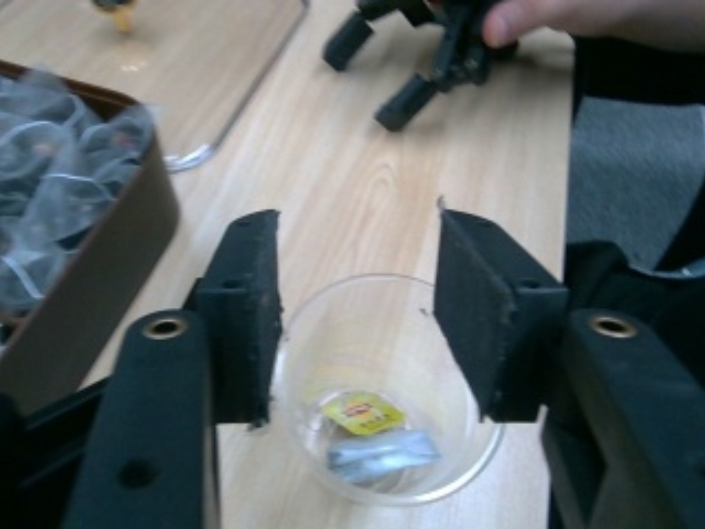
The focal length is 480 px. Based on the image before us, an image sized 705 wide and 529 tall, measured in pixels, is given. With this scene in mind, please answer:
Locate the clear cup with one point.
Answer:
[388,386]

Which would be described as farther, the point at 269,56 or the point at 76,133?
the point at 269,56

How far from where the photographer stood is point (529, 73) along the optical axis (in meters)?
0.391

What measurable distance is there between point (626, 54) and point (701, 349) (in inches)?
9.50

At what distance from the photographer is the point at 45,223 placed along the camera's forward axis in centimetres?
19.8

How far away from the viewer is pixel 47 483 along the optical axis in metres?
0.061

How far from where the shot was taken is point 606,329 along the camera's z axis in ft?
0.258

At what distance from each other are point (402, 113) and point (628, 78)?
8.76 inches

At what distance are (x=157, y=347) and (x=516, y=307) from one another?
5.8cm

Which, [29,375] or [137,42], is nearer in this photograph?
[29,375]

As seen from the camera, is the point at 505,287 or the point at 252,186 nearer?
the point at 505,287

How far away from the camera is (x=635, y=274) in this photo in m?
0.375

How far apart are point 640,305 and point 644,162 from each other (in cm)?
110.9

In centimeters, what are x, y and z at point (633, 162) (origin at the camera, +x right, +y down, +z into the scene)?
(72.0, -26.4, 126.4)

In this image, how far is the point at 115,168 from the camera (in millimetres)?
223

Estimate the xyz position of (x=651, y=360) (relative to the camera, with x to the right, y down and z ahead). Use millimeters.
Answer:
(42, 14, 70)

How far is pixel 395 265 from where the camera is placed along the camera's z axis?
278mm

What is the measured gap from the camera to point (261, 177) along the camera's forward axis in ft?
1.005
